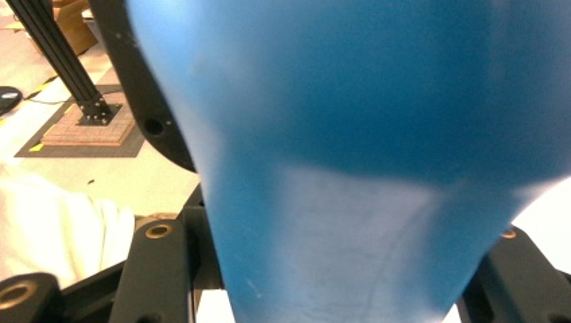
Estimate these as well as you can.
The bottle near (350,155) lies at roughly 4 cm from the camera.
The bottle near (350,155) and pixel (206,238) sit about 6 cm from each other.
In camera coordinates, pixel (329,175) has a depth of 4 cm.
The distance between the lens and pixel (397,194) is 4 cm.
Measured from the camera, pixel (255,271) is 6 cm away.
Pixel (113,195) is at a depth of 114 cm.
In camera coordinates, pixel (206,238) has a depth of 8 cm.
